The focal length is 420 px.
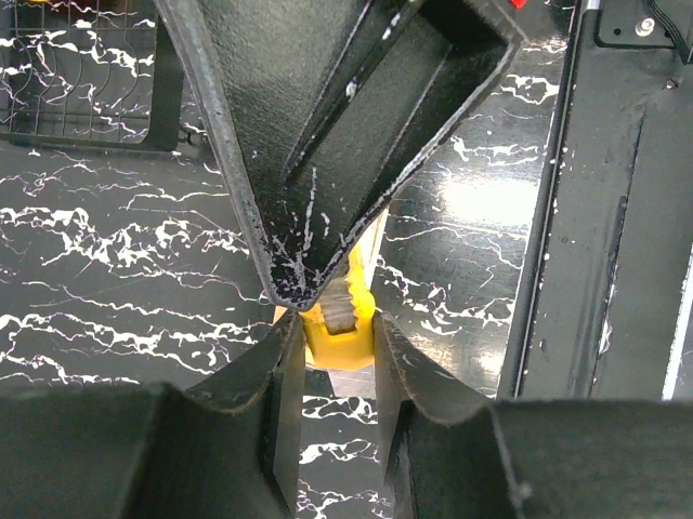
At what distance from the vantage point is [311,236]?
0.320ft

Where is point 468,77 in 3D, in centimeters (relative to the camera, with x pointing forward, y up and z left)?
(8.5, 3.8, -2.4)

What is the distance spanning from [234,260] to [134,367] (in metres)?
0.184

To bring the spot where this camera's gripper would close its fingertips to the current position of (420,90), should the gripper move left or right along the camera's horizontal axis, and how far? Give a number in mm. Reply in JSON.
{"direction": "right", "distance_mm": 17}

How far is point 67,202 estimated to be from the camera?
500 mm

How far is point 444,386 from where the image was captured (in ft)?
0.264

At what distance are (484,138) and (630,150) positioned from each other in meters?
0.128

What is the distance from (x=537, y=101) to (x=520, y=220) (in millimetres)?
112

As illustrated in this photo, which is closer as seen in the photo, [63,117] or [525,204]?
[525,204]

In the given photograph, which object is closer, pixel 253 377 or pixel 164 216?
pixel 253 377

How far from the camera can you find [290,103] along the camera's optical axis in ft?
0.265

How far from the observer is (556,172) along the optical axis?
392 millimetres

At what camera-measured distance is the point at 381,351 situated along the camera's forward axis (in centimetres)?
10.1

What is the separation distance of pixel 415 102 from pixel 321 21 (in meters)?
0.026

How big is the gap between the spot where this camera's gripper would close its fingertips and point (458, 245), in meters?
0.290

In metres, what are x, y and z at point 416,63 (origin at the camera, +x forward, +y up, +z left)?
(0.086, 0.041, -0.014)

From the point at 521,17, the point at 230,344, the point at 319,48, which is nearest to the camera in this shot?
the point at 319,48

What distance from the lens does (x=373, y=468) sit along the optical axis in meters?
0.448

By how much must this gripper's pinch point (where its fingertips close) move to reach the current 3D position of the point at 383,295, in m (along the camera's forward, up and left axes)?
(0.283, -0.014, -0.038)

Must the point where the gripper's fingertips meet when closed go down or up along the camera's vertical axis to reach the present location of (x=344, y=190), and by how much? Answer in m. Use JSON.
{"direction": "up", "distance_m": 0.036}

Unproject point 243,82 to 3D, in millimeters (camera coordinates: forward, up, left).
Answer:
(76, 33, 19)

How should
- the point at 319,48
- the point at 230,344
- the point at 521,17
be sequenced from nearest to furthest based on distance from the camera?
the point at 319,48
the point at 521,17
the point at 230,344

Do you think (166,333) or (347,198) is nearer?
(347,198)

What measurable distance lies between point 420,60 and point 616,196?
37.5cm

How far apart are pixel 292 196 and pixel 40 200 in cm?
55.5

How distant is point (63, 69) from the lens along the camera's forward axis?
488mm

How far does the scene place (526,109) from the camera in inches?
15.49
